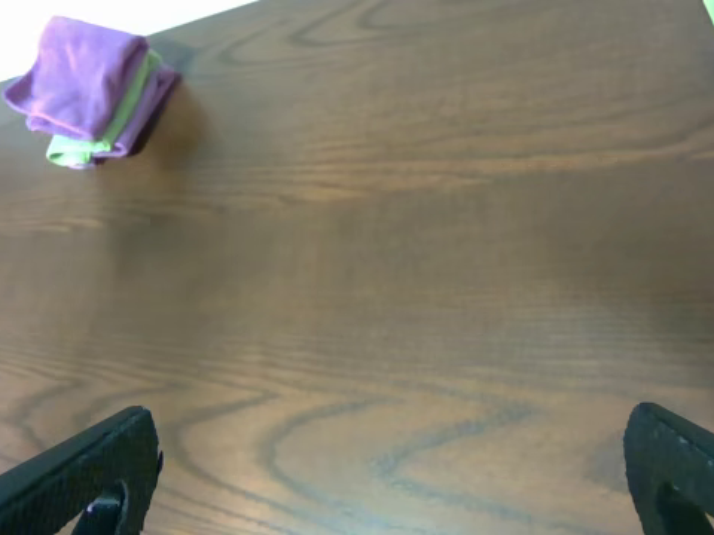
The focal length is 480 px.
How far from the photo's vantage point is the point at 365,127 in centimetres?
47.2

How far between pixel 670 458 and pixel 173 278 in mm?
479

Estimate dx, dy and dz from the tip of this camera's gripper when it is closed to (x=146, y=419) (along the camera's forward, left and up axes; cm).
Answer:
(0.2, 4.6, 0.4)

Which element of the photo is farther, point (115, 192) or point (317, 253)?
point (115, 192)

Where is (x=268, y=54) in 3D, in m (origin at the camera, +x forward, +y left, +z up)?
(0.599, 0.108, 0.263)

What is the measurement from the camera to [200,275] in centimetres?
47.8

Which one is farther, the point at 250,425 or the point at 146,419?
the point at 250,425

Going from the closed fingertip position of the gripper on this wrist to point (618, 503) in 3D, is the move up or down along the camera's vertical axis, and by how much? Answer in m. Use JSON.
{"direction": "down", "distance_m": 0.098}

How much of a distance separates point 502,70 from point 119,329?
1.457 feet

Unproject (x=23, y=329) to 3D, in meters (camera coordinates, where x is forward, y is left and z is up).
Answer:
(0.559, 0.373, -0.069)

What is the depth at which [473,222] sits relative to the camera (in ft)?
1.238

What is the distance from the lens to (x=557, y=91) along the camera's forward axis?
0.397 m

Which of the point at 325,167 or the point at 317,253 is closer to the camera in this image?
the point at 317,253

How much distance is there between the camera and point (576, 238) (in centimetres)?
33.6

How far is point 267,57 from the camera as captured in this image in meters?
0.596

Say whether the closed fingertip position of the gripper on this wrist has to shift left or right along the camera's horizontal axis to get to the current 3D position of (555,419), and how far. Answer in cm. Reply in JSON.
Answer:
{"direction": "right", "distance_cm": 11.9}

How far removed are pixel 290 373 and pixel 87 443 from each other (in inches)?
12.27

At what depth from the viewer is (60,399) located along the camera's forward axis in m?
0.485

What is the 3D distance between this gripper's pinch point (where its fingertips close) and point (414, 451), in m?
0.246

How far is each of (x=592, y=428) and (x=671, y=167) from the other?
0.634 ft

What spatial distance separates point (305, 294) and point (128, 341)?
195mm

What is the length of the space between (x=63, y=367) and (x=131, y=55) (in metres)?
0.368

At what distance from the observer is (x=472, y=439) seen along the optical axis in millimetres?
309

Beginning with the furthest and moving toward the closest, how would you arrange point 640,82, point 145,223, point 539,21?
1. point 145,223
2. point 539,21
3. point 640,82

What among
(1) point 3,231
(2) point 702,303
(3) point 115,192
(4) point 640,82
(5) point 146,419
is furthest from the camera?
(1) point 3,231

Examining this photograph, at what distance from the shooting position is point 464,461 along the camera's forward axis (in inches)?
12.02

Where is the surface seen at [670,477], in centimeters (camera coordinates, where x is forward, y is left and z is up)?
(7.5, -5.1, -3.4)
